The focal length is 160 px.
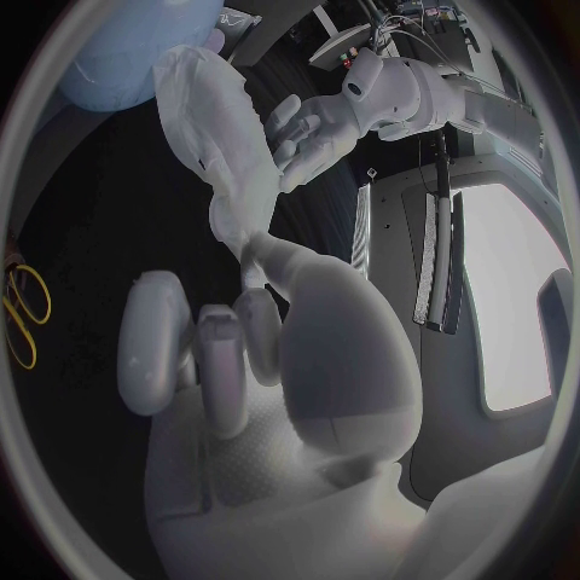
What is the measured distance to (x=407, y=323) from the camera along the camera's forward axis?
122.1 cm

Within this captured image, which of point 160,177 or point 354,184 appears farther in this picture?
point 354,184

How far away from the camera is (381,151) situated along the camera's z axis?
79.77 inches

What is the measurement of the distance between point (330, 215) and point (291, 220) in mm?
648

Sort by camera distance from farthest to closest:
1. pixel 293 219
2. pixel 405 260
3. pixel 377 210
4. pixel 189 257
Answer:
1. pixel 377 210
2. pixel 405 260
3. pixel 293 219
4. pixel 189 257

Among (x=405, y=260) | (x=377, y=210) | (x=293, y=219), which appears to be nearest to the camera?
(x=293, y=219)

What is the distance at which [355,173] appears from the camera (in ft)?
8.04

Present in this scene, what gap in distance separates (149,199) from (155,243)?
0.403 feet

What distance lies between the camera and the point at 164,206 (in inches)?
17.20

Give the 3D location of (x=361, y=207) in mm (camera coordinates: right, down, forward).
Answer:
(1203, -1043, 2283)

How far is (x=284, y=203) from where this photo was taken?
98.6 centimetres

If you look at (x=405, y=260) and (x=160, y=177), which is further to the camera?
(x=405, y=260)

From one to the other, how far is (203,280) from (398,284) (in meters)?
1.70

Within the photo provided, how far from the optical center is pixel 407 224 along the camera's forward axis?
1.64 meters

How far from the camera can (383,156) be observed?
6.750ft

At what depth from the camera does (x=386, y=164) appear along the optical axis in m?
2.13

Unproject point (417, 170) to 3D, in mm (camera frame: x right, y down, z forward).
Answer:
(2169, -1567, 1884)

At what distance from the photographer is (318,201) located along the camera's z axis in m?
1.33

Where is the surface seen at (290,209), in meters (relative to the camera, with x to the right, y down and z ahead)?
(0.033, -0.426, 1.032)

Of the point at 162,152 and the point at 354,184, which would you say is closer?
the point at 162,152

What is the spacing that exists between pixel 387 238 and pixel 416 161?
1456 mm

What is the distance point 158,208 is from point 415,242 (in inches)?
86.19

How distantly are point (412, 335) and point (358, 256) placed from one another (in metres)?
1.00
